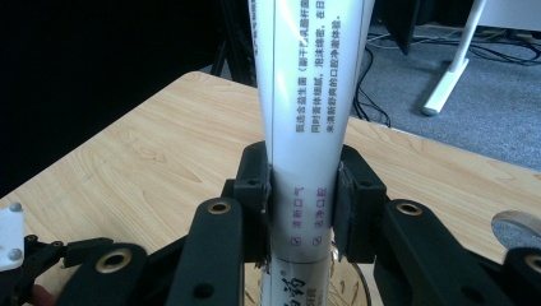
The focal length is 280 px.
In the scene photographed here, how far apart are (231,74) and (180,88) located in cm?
102.8

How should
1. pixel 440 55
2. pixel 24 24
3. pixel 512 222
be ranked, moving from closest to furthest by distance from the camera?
pixel 512 222, pixel 24 24, pixel 440 55

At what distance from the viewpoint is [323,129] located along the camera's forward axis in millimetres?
80

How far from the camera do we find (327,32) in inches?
2.75

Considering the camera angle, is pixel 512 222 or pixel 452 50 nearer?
pixel 512 222

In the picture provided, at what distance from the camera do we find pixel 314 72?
2.89 inches

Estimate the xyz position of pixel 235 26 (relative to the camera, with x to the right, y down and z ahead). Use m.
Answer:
(-0.167, -0.612, 1.338)

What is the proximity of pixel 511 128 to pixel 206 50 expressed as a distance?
1367 mm

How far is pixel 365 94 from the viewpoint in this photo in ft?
4.61

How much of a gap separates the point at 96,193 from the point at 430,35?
1962 millimetres

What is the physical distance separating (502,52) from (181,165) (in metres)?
1.83

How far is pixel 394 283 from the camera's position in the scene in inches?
2.59

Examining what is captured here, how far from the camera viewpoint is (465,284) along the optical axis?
4.8 centimetres

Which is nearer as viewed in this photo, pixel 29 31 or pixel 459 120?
pixel 29 31

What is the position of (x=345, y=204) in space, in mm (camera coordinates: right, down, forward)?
(22, 15, 81)

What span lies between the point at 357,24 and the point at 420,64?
1.72 m

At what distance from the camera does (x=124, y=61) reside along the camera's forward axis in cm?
99.1

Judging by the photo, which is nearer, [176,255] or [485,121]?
[176,255]

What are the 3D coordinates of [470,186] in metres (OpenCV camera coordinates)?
(0.212, 0.036, 0.292)

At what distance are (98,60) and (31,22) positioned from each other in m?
0.20

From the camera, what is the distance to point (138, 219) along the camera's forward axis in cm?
32.7

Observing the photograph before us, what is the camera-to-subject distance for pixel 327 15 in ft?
0.22

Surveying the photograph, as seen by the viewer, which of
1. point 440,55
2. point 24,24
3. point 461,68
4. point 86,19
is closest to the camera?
point 24,24
